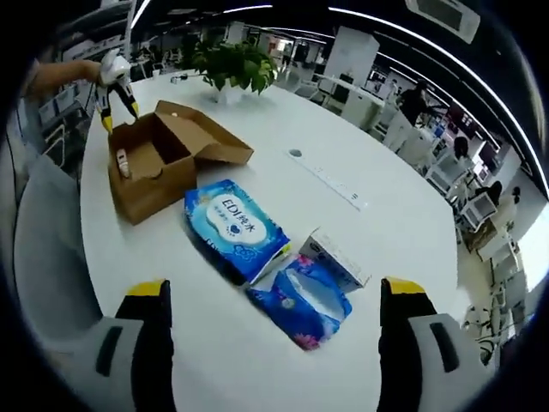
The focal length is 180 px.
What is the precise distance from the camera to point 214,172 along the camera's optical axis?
1.310ft

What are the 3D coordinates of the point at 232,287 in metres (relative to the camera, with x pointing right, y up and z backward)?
(-0.065, -0.127, -0.248)

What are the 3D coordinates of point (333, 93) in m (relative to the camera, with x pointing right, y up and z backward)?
(1.520, 2.892, -3.955)

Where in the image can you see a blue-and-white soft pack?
(234,227)

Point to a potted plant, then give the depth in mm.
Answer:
(232, 64), 525 mm

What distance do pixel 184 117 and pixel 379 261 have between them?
67.1 cm

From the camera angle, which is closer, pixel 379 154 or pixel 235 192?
pixel 235 192

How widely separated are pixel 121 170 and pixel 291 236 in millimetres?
418

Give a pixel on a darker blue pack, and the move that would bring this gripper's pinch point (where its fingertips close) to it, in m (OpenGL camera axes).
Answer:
[302, 296], offset (0.023, -0.062, -0.077)

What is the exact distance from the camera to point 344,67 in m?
3.86

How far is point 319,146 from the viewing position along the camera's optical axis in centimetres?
58.5

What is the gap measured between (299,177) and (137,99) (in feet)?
3.33

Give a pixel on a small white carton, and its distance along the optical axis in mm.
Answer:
(336, 257), 246 mm

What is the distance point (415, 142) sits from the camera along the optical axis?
6.317 ft

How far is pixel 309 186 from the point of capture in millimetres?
434

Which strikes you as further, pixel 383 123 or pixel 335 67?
pixel 335 67

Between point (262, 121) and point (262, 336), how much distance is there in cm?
65.2

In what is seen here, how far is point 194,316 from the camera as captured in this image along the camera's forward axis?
20.4 cm

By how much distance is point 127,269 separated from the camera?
8.38 inches

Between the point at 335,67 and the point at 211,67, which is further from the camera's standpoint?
the point at 335,67

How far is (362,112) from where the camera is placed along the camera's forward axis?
2481mm
